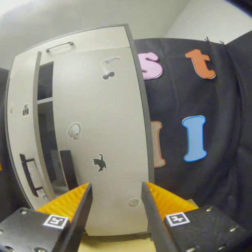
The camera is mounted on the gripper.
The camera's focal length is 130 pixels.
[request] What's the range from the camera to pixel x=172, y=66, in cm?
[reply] 78.0 cm.
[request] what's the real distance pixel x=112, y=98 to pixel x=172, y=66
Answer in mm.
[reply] 681 mm.
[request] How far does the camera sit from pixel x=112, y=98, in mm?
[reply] 336 mm.
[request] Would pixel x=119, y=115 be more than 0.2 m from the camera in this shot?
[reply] Yes.
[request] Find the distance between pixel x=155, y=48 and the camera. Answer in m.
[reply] 0.834 m.
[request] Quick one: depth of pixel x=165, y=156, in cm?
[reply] 76.1 cm.
